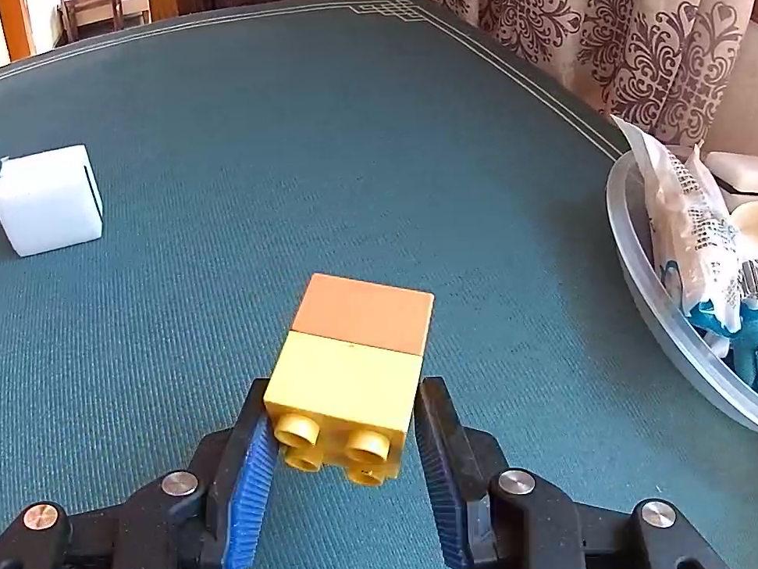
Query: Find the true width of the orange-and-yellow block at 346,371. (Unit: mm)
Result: It measures about 31 mm.
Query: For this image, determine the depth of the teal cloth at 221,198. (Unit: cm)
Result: I'd say 25.9 cm.
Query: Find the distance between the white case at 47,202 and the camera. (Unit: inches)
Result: It's roughly 8.0 in from the lens.
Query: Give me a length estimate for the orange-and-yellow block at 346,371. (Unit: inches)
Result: Roughly 1.8 in at its longest.
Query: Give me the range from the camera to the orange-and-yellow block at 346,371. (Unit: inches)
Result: The orange-and-yellow block at 346,371 sits about 4.1 in away.
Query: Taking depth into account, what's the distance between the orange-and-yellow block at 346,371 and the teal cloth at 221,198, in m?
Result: 0.181 m
